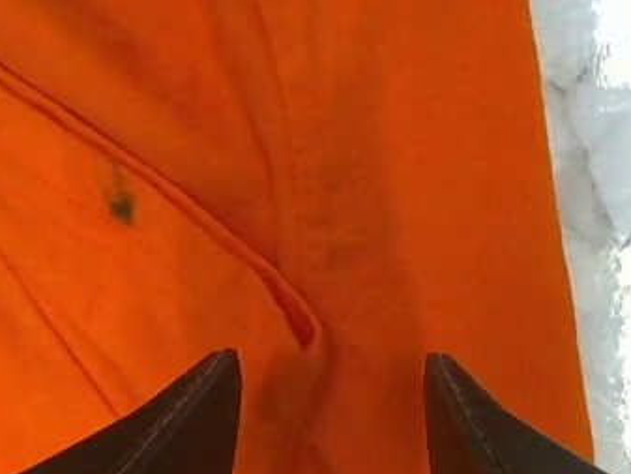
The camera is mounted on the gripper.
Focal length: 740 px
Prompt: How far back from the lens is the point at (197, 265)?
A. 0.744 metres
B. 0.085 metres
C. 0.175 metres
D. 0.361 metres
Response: C.

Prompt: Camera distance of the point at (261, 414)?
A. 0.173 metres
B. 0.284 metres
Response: A.

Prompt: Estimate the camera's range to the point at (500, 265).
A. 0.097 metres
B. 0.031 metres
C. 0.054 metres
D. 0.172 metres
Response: D.

